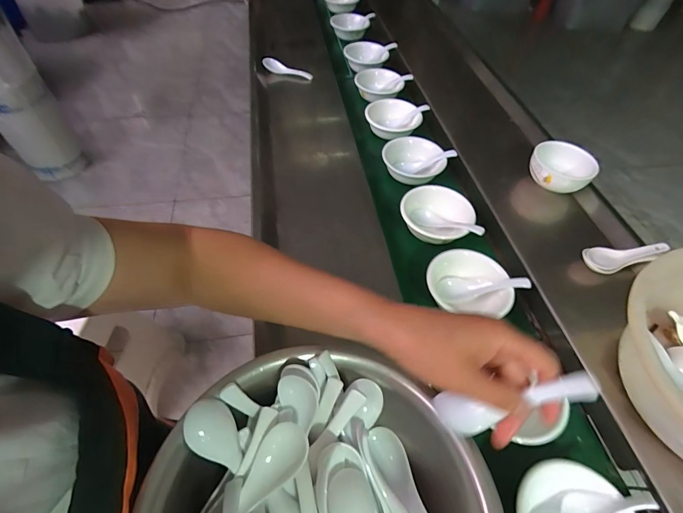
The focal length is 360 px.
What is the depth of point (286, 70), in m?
0.874
